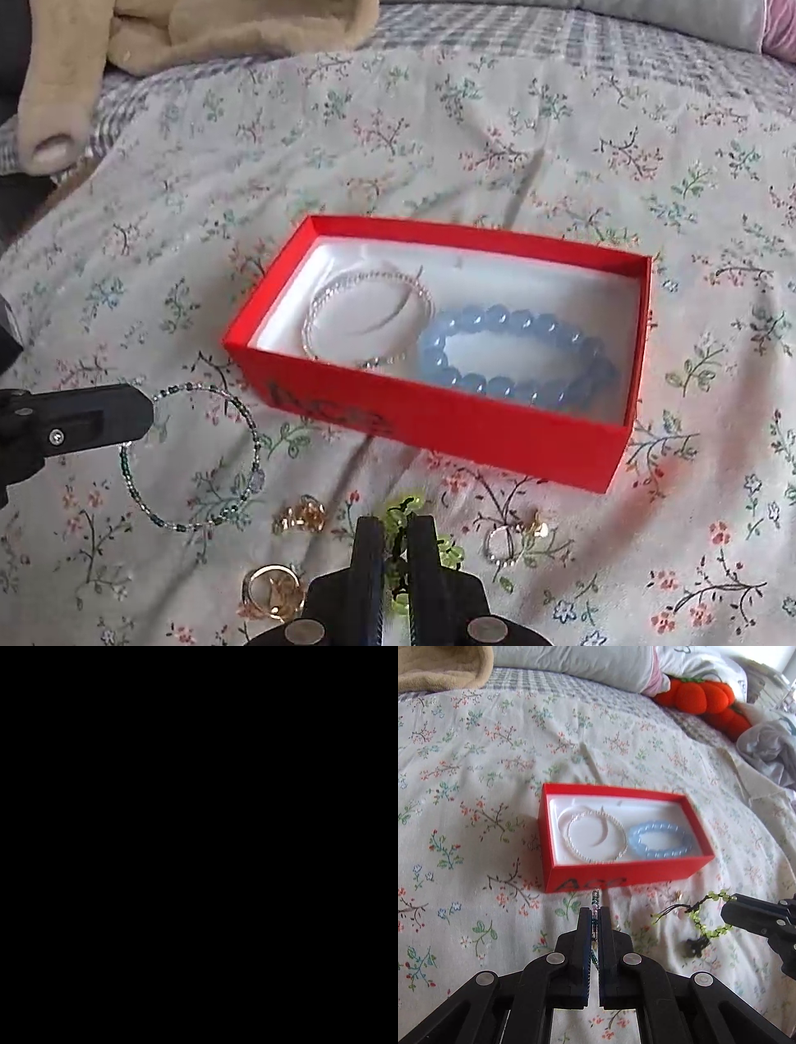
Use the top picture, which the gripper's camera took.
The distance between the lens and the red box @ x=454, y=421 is 19.5 cm.
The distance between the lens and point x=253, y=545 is 21.1 cm.
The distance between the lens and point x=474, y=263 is 24.5 cm.
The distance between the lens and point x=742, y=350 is 23.1 cm.
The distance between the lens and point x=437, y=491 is 21.1 cm.
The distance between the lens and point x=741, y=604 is 15.0 cm.
